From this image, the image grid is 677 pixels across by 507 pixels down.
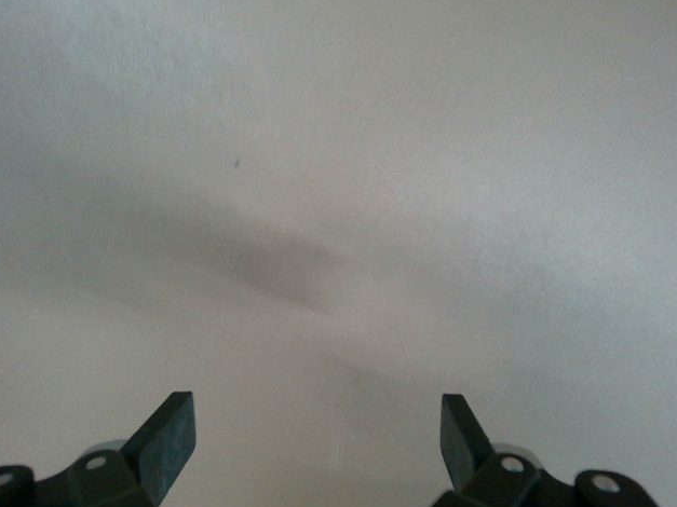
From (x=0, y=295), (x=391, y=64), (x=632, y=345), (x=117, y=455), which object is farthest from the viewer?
(x=632, y=345)

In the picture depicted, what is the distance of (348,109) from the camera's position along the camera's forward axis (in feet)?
0.694

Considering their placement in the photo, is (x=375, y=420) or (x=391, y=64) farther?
(x=375, y=420)

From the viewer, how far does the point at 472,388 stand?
0.252 meters

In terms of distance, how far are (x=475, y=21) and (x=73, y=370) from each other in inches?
11.29

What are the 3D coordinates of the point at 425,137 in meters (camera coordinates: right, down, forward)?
(0.045, -0.060, 0.216)

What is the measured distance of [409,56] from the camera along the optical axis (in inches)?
8.14

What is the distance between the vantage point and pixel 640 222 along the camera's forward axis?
231 mm

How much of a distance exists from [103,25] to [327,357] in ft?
0.668

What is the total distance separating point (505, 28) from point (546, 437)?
0.792 feet

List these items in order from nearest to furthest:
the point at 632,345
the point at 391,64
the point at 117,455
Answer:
the point at 117,455
the point at 391,64
the point at 632,345

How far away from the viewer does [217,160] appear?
0.215m

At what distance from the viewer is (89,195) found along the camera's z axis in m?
0.217

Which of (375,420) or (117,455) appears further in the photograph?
(375,420)

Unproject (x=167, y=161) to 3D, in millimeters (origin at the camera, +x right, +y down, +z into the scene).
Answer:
(-87, -47, 214)

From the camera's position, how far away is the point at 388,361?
245 millimetres

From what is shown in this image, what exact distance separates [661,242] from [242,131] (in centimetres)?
24.0

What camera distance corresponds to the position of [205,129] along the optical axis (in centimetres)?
21.1

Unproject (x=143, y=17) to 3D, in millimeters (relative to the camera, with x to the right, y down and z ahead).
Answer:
(-92, -112, 199)

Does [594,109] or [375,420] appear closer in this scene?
[594,109]

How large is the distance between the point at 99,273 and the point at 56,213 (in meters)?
0.037

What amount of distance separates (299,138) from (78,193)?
11.8cm

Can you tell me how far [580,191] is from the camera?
225mm
